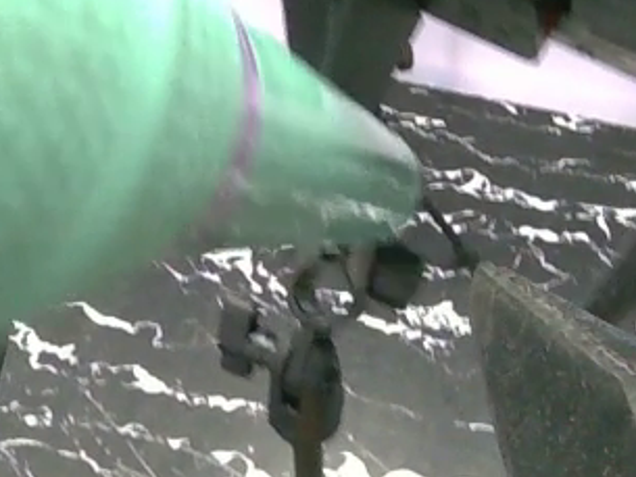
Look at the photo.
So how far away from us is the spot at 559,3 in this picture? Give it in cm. Looks like 20.3 cm.
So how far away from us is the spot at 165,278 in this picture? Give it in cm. Looks like 64.4 cm.
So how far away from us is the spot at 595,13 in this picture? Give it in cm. Looks like 18.1 cm.
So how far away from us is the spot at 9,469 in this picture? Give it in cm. Looks like 54.0 cm.
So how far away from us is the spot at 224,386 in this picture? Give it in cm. Looks like 58.1 cm.
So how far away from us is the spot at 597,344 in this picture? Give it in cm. Looks like 10.7 cm.
